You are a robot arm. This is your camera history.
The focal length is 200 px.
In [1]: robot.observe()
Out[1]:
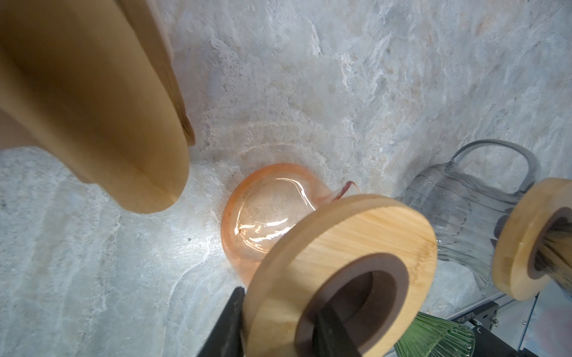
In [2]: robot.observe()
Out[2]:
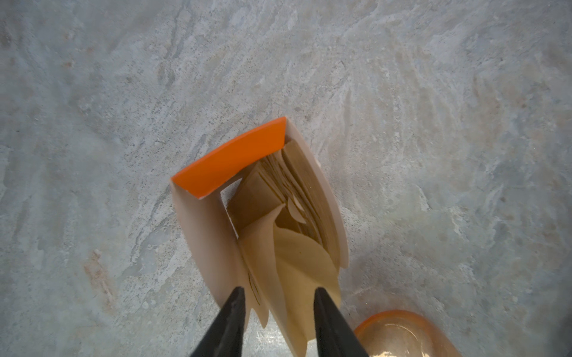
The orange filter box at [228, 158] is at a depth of 8.5 cm.
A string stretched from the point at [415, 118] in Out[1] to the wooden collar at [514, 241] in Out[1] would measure 13.6 cm.
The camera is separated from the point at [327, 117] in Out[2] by 20.4 cm.
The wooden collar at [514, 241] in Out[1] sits 14.8 cm from the camera.
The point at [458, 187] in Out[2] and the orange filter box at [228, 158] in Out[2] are 23.1 cm apart.
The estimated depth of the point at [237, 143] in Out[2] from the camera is 8.3 cm.
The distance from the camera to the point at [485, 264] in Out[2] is 19.5 cm.
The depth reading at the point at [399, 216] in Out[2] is 19.7 cm.
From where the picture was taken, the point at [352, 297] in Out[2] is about 19.1 cm away.
